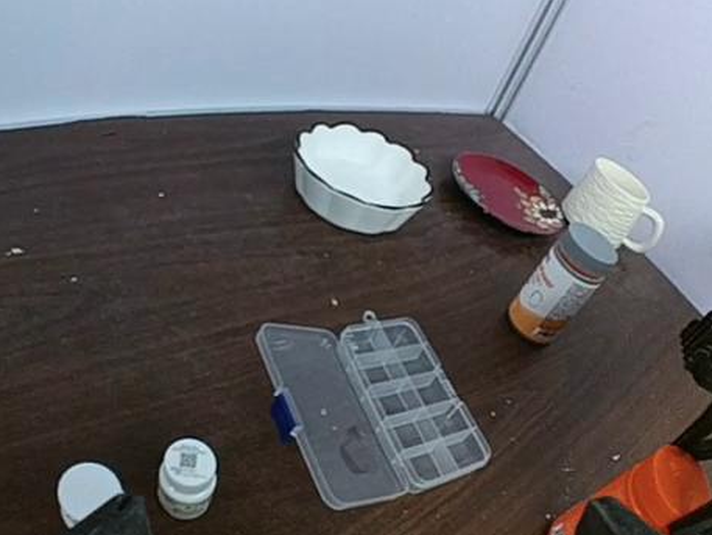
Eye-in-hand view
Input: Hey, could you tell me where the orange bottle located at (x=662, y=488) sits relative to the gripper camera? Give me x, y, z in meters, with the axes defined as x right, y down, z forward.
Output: (0.167, 0.124, 0.237)
